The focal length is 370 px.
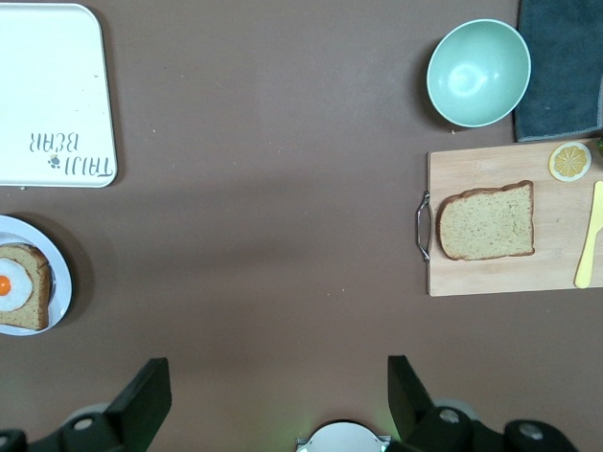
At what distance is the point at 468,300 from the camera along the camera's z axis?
2.027 ft

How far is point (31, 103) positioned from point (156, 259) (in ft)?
1.009

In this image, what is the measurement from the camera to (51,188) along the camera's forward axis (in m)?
0.611

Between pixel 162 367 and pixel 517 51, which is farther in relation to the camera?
pixel 517 51

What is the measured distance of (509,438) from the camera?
9.4 centimetres

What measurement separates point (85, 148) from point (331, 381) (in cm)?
57.5

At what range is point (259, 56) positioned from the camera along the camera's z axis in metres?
0.541

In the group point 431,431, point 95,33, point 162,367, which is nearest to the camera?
point 431,431

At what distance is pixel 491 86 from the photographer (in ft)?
1.691

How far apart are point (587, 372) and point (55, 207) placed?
957 millimetres

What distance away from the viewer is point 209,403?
70.2 centimetres

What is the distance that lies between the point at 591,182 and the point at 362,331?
1.398ft

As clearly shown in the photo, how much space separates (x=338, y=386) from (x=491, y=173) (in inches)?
17.67

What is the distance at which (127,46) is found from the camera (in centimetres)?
54.8

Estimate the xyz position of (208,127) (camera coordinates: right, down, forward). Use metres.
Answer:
(-0.143, -0.151, 0.572)

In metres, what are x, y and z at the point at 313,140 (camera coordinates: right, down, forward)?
(0.019, -0.131, 0.567)

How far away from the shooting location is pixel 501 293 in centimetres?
61.0

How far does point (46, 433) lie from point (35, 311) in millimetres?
315

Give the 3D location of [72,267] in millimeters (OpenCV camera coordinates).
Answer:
(-401, 73, 646)

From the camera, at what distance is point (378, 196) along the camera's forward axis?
584 mm

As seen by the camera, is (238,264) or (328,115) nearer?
(328,115)

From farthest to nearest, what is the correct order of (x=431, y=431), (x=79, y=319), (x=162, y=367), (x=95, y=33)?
1. (x=79, y=319)
2. (x=95, y=33)
3. (x=162, y=367)
4. (x=431, y=431)

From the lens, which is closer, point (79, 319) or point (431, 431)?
point (431, 431)
